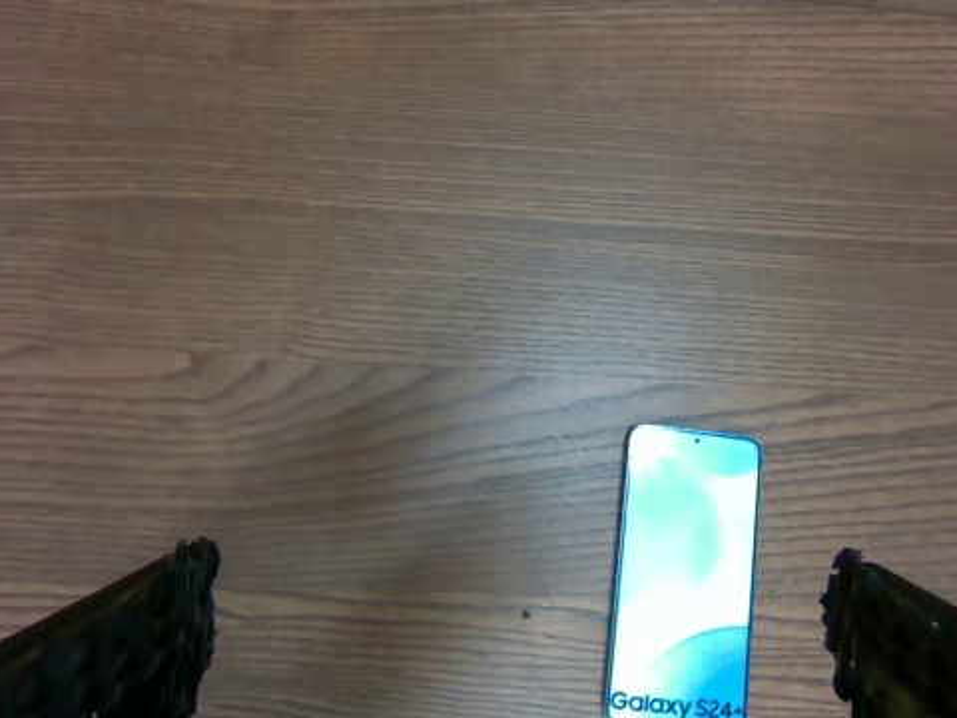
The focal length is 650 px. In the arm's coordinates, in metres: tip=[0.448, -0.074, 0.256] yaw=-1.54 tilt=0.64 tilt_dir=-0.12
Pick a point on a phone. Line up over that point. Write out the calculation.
Phone: pixel (692, 469)
Spot straight below the gripper: (473, 507)
Error right in the picture ~ 0.119 m
Error up in the picture ~ 0.020 m
Picture right, in the arm's axes = (cos(yaw), sin(yaw)) = (cos(-1.54), sin(-1.54)) = (0.031, -1.000)
Picture up, in the arm's axes = (-sin(yaw), cos(yaw)) = (1.000, 0.031)
Move = error right * picture right + error up * picture up = 0.119 * (0.031, -1.000) + 0.020 * (1.000, 0.031) = (0.024, -0.118) m
New position = tip + move = (0.448, -0.074) + (0.024, -0.118) = (0.472, -0.192) m
Distance to move = sqrt(0.024**2 + (-0.118)**2) = 0.120 m
Lined up already (within 0.02 m)? 0.120 >= 0.02, so no
